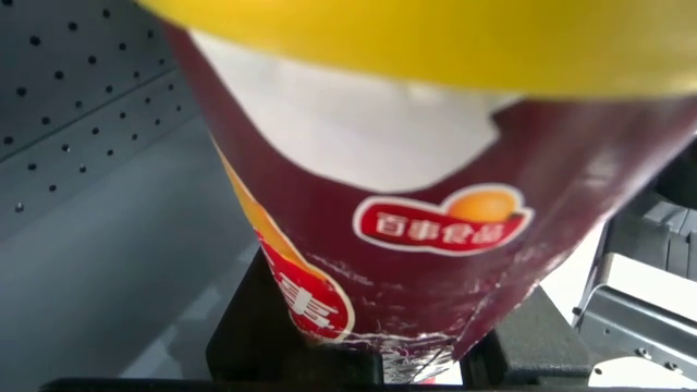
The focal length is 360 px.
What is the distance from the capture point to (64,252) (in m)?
0.211

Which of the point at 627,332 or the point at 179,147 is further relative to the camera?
the point at 627,332

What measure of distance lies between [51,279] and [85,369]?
0.057m

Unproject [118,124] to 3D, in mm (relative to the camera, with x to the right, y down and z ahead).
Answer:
(-155, -50, 237)

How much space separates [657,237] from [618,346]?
0.170 meters

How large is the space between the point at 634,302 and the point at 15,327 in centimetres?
54.1

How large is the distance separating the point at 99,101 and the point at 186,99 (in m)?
0.067

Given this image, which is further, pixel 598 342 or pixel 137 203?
pixel 598 342

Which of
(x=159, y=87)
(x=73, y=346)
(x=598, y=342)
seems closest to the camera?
(x=73, y=346)

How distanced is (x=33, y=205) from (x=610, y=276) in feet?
1.801

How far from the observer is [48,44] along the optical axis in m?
0.184

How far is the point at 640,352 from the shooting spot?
1.253ft

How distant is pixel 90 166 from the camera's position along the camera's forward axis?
233mm

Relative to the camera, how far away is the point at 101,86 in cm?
21.7

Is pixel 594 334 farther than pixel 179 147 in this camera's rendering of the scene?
Yes

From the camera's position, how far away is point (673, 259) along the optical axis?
442 millimetres

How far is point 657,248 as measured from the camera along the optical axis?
451 mm

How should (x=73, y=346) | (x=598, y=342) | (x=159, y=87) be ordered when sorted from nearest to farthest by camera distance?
1. (x=73, y=346)
2. (x=159, y=87)
3. (x=598, y=342)

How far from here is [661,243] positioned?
0.457 metres

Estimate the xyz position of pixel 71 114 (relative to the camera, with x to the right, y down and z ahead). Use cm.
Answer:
(-16.5, -5.0, 21.0)

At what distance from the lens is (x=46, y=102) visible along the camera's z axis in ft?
0.640

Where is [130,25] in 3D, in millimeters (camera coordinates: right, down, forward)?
(-132, -106, 214)

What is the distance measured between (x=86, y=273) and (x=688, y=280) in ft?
1.922
